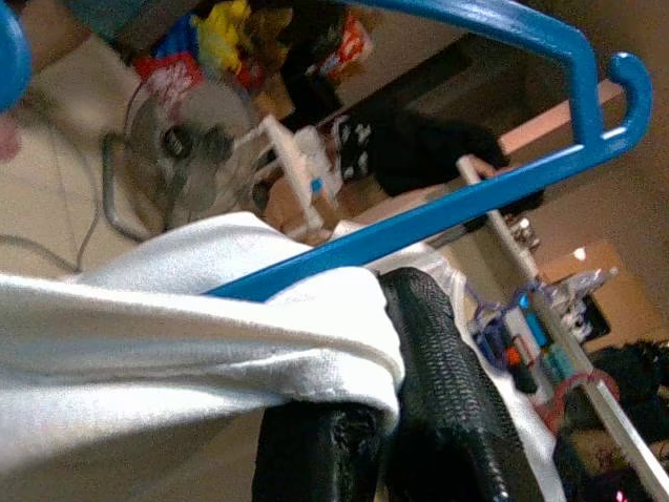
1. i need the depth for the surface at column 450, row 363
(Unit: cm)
6cm.
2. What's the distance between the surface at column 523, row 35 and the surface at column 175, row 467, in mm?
134mm.
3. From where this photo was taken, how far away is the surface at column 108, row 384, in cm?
6cm.
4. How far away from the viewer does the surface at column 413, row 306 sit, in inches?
3in.
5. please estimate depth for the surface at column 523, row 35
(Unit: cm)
12cm.
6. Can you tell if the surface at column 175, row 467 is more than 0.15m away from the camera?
No.
